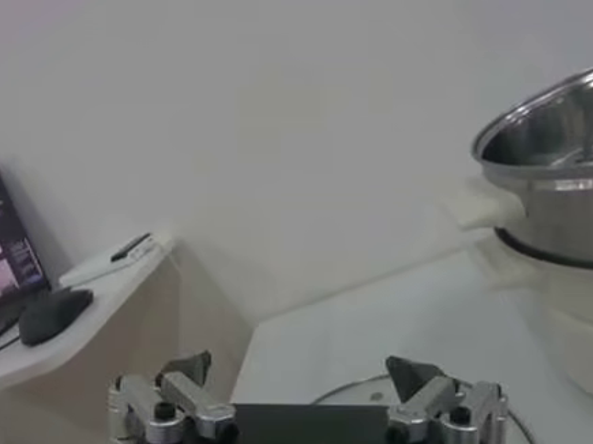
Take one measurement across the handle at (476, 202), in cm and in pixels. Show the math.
Physical span ≈ 5.9 cm
Opposite edges: (443, 205), (518, 199)
Span in pixels = √((518 - 443)² + (205 - 199)²) = 75 px
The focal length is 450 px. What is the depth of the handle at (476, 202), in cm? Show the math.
Depth = focal length × physical span / span in pixels = 450 × 5.9 / 75 = 35.4 cm
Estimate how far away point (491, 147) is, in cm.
41.4
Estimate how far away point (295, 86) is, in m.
0.654
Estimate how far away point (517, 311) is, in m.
0.522
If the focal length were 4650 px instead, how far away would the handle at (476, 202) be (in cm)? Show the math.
Depth = focal length × physical span / span in pixels = 4650 × 5.9 / 75 = 365.8 cm
